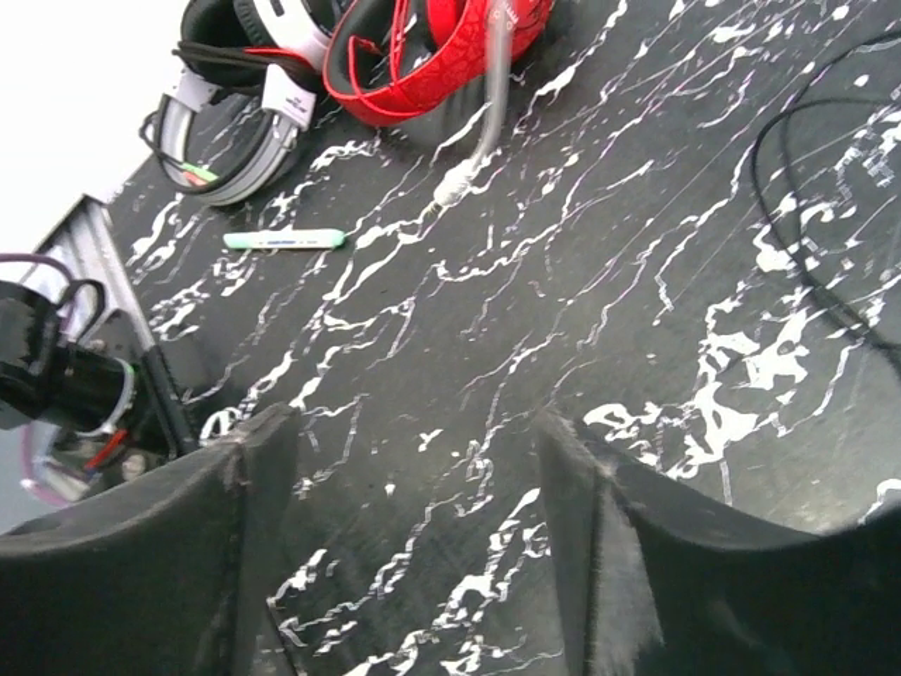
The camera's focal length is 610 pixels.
The white-and-black headphones at (252,48) is out of line with the gripper, and to fix that it must be moved in the image to the right.
camera-frame move from the white-and-black headphones at (252,48) to the red headphones at (385,106): 11 cm right, 8 cm down and 7 cm back
